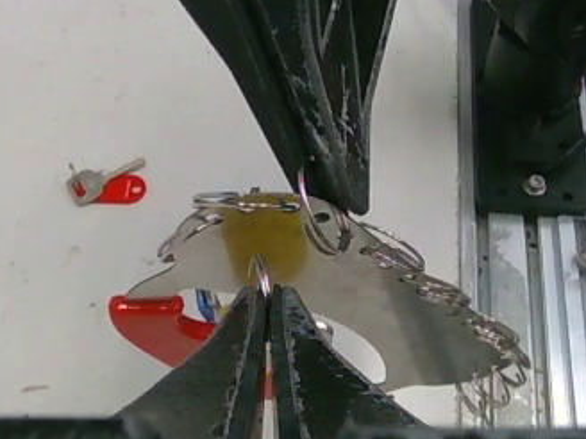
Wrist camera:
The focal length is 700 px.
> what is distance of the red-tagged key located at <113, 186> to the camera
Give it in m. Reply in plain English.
About 0.458 meters.
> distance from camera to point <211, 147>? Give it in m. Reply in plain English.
Looks like 0.474 meters.
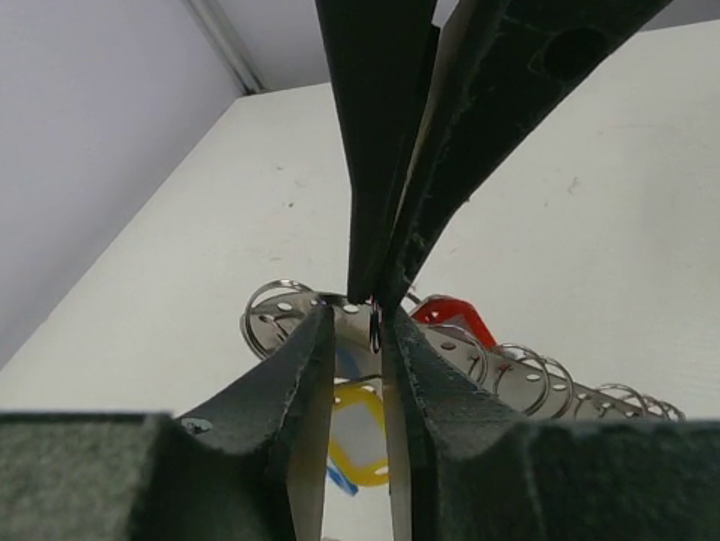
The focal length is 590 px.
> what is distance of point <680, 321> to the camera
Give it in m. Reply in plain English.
About 0.328 meters.
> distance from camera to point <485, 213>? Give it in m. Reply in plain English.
Looks like 0.454 meters.
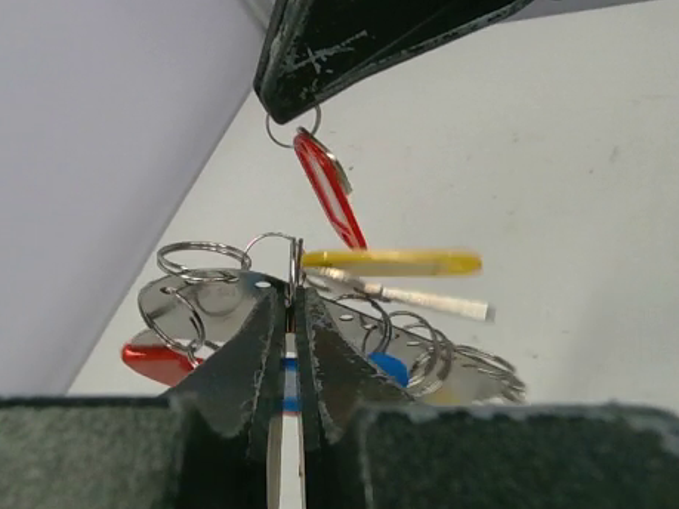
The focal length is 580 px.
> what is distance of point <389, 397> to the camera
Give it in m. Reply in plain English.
About 0.080 meters.
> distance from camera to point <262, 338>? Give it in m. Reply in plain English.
Looks like 0.105 meters.
